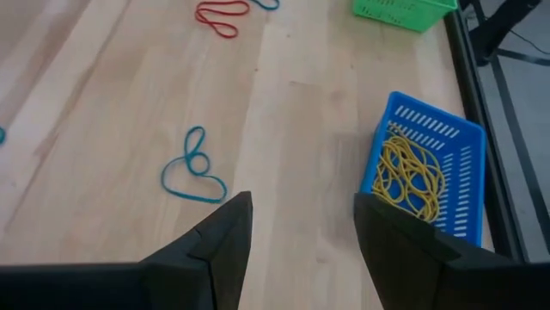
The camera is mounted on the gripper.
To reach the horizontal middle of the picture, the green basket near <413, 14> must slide left.
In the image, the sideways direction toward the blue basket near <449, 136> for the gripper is right.
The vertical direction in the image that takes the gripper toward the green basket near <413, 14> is up.
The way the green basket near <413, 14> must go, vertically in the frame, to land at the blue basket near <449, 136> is down.
